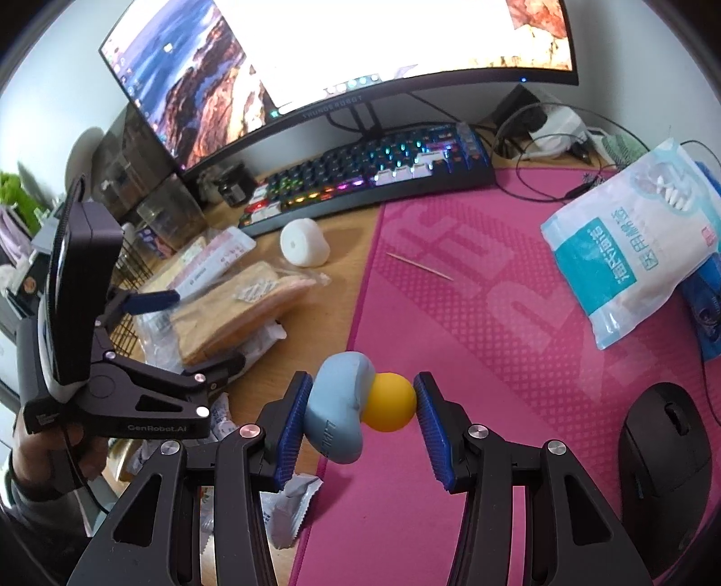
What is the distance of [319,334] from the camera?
7.94 inches

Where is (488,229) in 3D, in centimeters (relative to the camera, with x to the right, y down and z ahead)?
(10.3, -5.9, 19.9)

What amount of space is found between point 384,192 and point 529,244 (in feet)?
0.472

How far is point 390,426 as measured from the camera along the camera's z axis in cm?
9.8

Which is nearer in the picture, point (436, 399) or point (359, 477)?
point (436, 399)

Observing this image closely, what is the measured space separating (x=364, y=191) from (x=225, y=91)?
219 mm

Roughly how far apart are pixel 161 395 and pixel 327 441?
0.100 metres

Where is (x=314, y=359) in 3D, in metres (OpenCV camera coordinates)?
(-0.031, 0.039, 0.190)

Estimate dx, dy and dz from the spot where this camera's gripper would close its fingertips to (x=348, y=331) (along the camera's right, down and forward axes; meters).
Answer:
(-0.009, -0.016, 0.065)

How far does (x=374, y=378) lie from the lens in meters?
0.102

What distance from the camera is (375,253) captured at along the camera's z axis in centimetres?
23.0

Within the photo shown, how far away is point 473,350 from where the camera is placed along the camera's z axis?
5.93 inches

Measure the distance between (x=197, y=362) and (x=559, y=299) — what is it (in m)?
0.242

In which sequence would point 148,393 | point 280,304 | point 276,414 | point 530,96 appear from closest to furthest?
point 276,414, point 148,393, point 280,304, point 530,96

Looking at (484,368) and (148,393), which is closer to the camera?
(148,393)

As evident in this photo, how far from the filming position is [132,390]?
0.104 metres

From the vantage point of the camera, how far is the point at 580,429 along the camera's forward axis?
10.0cm

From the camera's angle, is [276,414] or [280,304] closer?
[276,414]

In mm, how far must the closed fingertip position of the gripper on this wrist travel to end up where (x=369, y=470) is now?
53

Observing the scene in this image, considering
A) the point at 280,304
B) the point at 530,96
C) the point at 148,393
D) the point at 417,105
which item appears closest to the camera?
the point at 148,393

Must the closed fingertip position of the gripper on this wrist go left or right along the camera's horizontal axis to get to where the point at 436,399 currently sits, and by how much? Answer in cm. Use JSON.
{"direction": "right", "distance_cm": 2.6}

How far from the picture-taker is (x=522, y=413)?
119 millimetres

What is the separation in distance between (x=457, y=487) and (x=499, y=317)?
0.120m

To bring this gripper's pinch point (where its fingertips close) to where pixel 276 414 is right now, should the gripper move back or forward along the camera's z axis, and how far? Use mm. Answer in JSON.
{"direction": "back", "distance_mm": 47}

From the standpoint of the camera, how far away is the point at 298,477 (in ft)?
0.409

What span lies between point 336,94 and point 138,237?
1.446ft

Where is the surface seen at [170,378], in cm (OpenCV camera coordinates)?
(-10.8, 4.3, 12.8)
